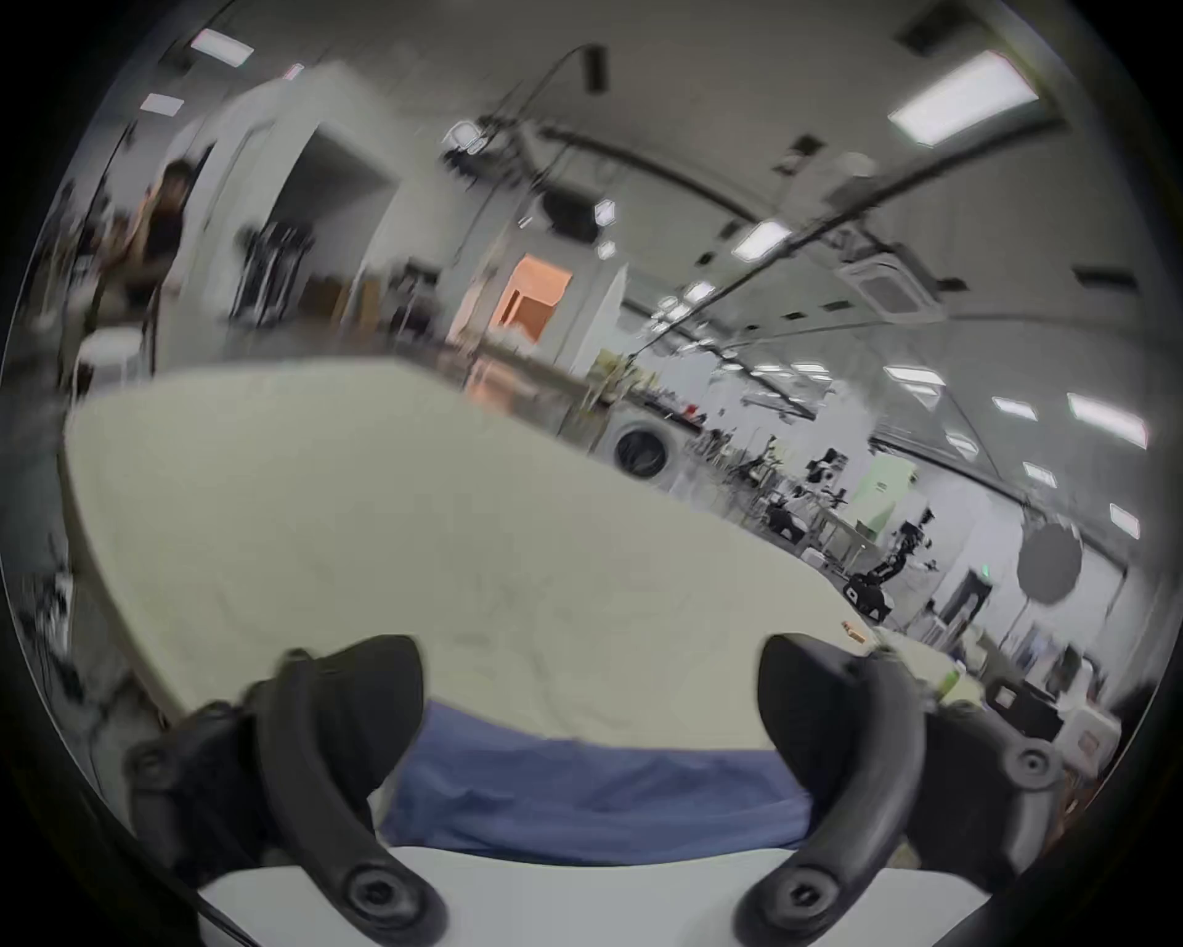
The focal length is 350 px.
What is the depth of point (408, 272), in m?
4.619
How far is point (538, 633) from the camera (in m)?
0.377
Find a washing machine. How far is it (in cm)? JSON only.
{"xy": [642, 442], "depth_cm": 236.8}
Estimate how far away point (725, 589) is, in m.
0.732
